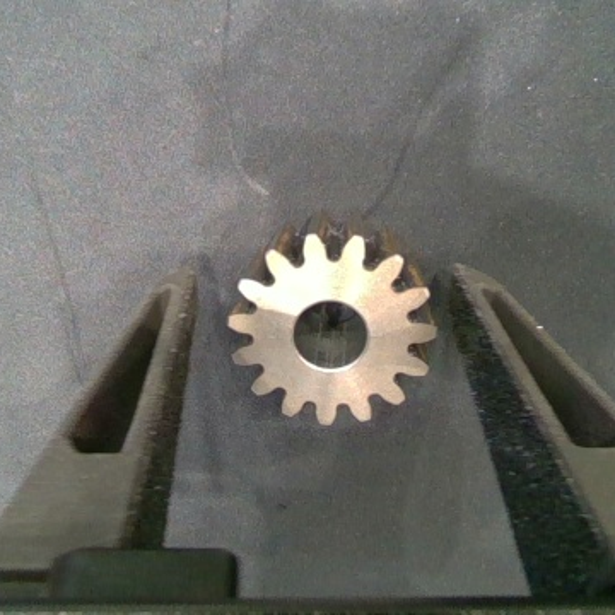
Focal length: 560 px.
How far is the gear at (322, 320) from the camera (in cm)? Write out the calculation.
True size ≈ 3.6 cm
Edge pixels: (259, 267), (395, 381)
Size in pixels = sqrt((395 - 259)^2 + (381 - 267)^2) = 177 px
Distance from the camera = focal length * true size / size in pixels = 560 * 3.6 / 177 = 11.4 cm
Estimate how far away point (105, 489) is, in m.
0.07
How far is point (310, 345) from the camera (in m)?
0.12
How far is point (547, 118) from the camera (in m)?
0.11
